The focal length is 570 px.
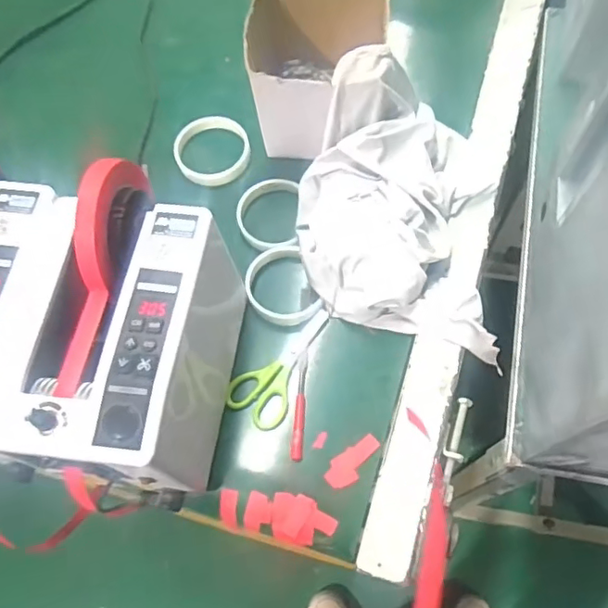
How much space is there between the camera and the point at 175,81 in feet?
2.410

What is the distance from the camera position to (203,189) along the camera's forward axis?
661 mm

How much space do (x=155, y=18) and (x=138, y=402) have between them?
592mm

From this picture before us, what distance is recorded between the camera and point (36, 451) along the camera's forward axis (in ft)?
1.350

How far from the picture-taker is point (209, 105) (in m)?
0.713

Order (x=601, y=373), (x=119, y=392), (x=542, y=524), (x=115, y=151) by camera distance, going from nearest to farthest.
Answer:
(x=601, y=373) < (x=119, y=392) < (x=115, y=151) < (x=542, y=524)

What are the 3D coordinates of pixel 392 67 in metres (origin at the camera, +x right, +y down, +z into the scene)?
(0.088, -0.232, 0.572)

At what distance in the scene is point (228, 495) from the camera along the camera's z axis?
20.38 inches

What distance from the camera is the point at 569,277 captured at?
0.457m

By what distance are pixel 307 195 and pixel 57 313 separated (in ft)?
0.899

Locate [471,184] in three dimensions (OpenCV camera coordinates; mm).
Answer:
(182, -129, 614)

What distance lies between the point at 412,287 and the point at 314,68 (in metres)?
0.327

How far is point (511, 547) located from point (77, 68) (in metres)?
1.111

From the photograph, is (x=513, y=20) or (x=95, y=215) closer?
(x=95, y=215)

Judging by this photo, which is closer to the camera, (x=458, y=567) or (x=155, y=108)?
(x=155, y=108)

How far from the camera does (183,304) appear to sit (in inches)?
17.41

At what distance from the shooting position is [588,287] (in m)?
0.414

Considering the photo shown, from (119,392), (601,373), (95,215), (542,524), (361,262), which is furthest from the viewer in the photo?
(542,524)

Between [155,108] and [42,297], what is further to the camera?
[155,108]

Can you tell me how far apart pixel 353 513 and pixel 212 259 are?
270 mm

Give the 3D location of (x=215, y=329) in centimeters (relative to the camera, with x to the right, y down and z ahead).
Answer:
(-8.4, 2.5, 55.3)

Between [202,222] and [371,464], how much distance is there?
0.259 meters

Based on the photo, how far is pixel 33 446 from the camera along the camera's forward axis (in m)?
0.411
